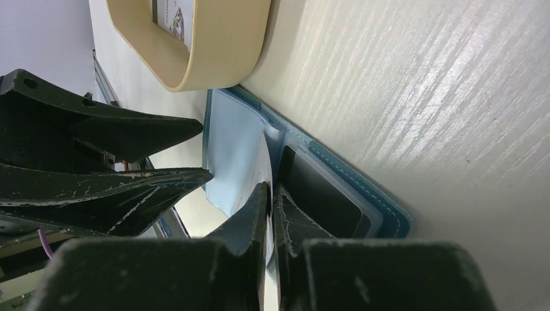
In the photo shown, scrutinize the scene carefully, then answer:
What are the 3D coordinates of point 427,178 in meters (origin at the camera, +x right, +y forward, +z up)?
(0.052, 0.095, -0.007)

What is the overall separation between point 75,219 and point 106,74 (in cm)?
48.6

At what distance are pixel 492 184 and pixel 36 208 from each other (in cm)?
20.7

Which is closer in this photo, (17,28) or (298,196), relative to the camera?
(298,196)

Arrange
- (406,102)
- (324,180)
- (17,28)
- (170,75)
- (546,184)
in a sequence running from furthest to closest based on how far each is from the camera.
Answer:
(17,28) → (170,75) → (324,180) → (406,102) → (546,184)

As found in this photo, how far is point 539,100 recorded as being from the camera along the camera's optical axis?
6.9 centimetres

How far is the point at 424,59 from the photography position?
8.8 cm

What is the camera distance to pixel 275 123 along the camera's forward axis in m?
0.15

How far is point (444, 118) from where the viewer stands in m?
0.09

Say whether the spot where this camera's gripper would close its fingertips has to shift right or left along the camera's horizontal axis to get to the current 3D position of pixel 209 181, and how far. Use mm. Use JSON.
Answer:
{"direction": "left", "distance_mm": 46}

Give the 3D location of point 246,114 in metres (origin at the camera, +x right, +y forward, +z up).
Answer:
(-0.016, 0.161, 0.024)

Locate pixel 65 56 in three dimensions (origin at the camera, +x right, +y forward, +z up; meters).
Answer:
(-0.464, 0.620, 0.225)

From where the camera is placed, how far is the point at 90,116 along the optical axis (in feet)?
0.63

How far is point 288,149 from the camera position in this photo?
0.14 metres

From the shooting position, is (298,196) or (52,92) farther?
(52,92)

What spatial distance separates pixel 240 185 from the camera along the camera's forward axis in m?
0.19

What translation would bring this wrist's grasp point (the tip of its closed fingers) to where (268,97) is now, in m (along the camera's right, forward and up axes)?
(-0.001, 0.007, 0.050)

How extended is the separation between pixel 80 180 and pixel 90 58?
2.083 feet

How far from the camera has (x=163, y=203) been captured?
8.05 inches

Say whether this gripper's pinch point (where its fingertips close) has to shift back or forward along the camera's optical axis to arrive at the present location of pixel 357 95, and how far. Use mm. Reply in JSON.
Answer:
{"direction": "back", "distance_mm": 39}

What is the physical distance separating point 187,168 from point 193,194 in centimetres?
9.7

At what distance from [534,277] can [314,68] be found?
0.10 m

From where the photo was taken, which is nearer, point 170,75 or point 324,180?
point 324,180

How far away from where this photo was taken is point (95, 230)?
0.18 meters

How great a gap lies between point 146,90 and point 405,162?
334mm

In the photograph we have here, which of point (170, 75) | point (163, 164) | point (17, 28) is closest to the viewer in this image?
point (170, 75)

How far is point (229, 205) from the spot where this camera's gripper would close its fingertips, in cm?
6.5
